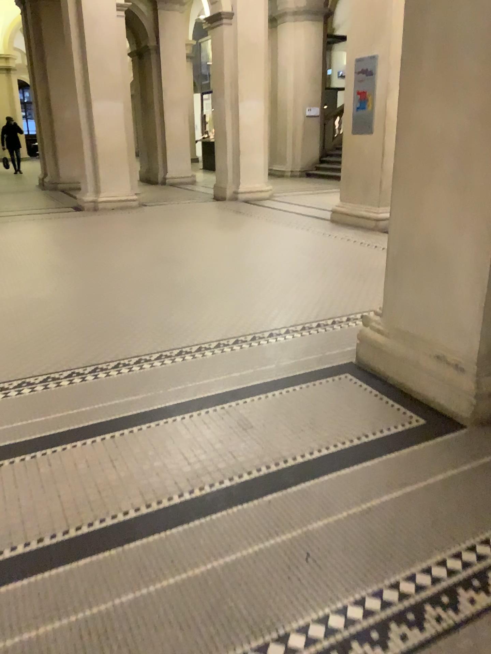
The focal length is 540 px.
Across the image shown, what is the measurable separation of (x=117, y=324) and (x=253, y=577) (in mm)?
2415

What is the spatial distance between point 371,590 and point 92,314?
2896 mm

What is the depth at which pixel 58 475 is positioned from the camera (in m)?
2.08

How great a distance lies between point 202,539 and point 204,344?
1.72m

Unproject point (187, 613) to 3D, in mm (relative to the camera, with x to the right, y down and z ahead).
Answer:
(-156, 794, 1471)

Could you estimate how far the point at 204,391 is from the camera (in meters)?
2.77

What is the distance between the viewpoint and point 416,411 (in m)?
2.56

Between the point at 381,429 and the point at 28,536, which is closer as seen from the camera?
the point at 28,536

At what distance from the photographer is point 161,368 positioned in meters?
3.05

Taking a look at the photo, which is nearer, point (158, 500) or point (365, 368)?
point (158, 500)

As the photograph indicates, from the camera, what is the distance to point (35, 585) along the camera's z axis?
157 centimetres

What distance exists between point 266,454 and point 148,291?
2521 mm

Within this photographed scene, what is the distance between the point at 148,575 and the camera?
160cm

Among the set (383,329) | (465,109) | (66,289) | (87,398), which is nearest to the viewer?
(465,109)

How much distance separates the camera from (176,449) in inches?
88.7

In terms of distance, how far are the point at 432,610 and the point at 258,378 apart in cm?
158

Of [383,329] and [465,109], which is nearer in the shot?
[465,109]

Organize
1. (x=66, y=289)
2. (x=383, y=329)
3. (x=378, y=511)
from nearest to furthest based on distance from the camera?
(x=378, y=511) < (x=383, y=329) < (x=66, y=289)

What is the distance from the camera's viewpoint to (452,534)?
5.78ft

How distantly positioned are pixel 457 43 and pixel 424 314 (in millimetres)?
1170

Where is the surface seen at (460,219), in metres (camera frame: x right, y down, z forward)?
(0.93, -0.43, 2.34)

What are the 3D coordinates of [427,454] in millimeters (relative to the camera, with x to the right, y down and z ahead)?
(735, 543, 2188)

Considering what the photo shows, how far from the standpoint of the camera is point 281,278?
4766 mm
